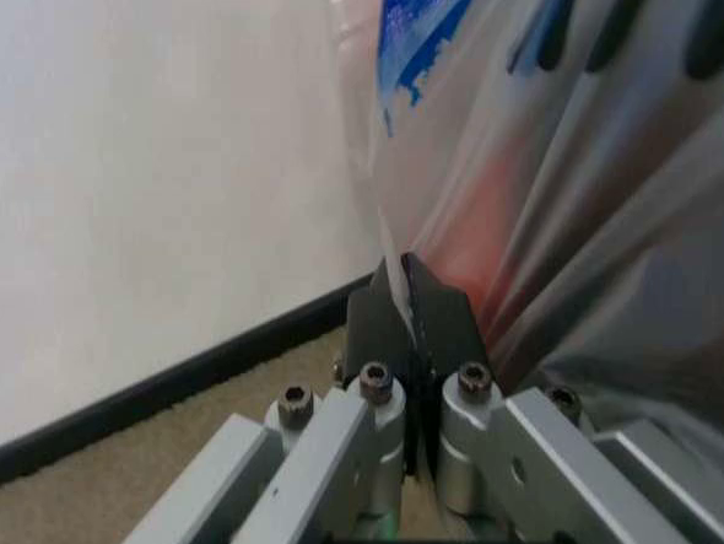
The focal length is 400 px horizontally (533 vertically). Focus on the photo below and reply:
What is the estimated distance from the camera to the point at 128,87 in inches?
12.48

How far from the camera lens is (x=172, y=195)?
374 millimetres

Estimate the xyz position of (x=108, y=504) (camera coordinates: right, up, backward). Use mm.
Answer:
(-293, -201, -458)

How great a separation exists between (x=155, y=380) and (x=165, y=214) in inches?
7.26

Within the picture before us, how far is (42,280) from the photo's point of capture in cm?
37.6

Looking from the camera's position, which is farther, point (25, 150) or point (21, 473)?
point (21, 473)

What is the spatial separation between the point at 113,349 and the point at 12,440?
0.16 m

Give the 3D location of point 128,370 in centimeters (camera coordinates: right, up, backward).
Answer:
(-27.5, -8.7, -46.8)

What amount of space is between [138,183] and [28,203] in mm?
85

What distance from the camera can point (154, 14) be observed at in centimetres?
29.8

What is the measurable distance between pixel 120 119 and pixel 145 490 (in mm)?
319

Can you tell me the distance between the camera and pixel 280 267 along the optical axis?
0.46 meters

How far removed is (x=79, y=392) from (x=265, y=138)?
0.32 meters

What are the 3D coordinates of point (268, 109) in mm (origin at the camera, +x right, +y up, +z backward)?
(-85, 110, -361)

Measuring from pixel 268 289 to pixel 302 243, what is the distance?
61mm

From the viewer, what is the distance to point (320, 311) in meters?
0.51

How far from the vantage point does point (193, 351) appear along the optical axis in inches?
19.11

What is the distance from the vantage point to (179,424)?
494 millimetres

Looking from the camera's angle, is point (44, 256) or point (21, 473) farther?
point (21, 473)

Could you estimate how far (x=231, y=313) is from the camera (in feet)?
1.55

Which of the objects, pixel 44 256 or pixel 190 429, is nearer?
pixel 44 256
